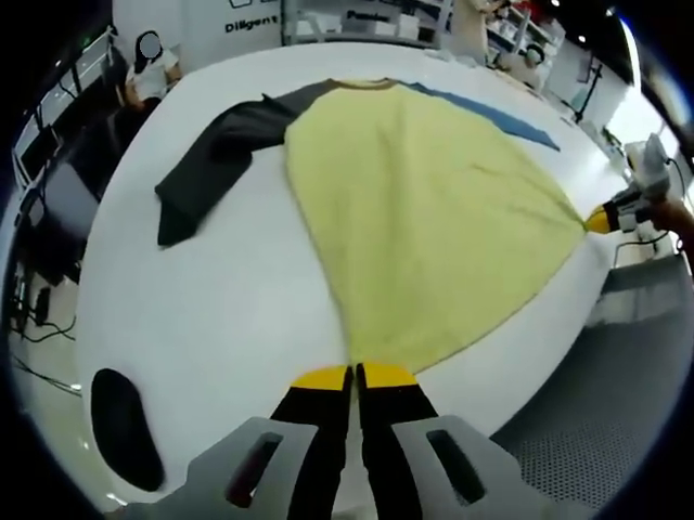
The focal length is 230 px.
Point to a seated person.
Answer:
(152, 70)

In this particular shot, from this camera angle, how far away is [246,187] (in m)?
0.183

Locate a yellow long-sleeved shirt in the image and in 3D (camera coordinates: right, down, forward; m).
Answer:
(424,206), at (0.061, -0.045, 0.184)

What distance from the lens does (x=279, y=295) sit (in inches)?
5.53

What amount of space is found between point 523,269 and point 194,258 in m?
0.272

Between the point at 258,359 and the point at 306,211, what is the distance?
0.111m

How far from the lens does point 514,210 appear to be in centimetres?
19.5

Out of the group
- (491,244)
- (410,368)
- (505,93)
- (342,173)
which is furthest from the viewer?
(505,93)

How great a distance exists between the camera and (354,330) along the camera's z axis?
13.3cm

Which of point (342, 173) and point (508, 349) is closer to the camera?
point (508, 349)

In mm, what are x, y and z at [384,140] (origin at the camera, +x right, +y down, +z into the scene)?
(35, -130, 226)

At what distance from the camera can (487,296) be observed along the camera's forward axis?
148mm

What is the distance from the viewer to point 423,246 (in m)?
0.164

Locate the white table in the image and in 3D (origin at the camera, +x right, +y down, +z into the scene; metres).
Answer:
(216, 293), at (-0.093, 0.023, 0.137)

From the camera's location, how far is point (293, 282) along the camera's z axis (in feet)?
0.477

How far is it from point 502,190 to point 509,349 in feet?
0.561

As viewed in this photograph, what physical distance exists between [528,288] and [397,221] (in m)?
0.129

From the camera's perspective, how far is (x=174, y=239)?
0.499ft

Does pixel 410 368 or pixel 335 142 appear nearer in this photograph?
pixel 410 368

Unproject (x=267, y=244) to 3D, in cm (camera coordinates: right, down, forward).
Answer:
(-6.1, -1.1, 15.8)
